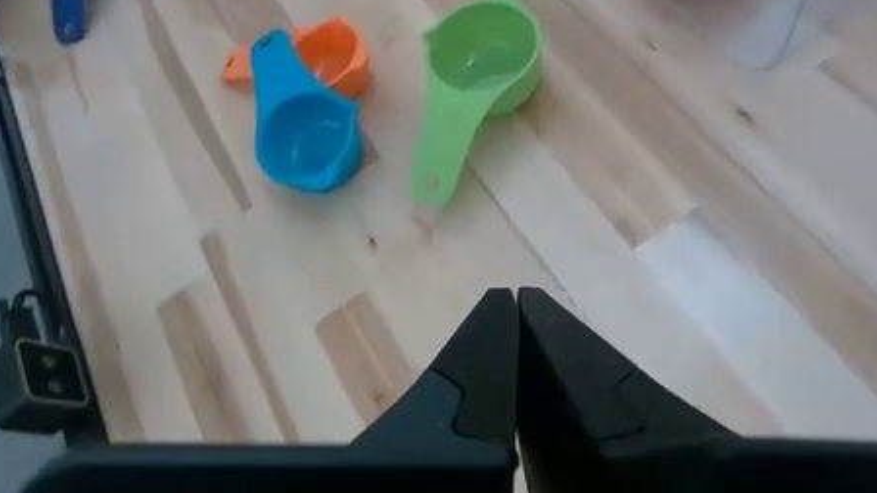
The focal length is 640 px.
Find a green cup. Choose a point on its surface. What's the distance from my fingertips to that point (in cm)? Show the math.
Where the fingertips would meet: at (513, 317), depth ≈ 10.9 cm
Green cup: at (484, 42), depth ≈ 42.0 cm
Forward = object depth - fingertip depth = 42.0 - 10.9 = 31.1 cm
Right of the fingertips ≈ 1.1 cm
Down from the fingertips ≈ -13.0 cm
Total distance = √(forward² + right² + down²) = √(31.1² + 1.1² + (-13.0)²) = 33.7 cm
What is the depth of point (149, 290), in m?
0.42
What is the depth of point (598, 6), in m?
0.43
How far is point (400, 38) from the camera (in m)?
0.46
